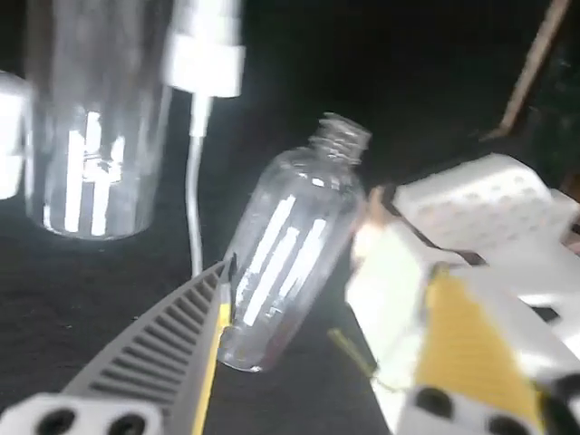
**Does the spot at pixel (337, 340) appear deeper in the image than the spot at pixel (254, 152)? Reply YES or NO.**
YES

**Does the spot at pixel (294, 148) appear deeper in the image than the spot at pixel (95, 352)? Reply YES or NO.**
NO

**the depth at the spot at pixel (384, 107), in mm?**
Depth: 176 mm.

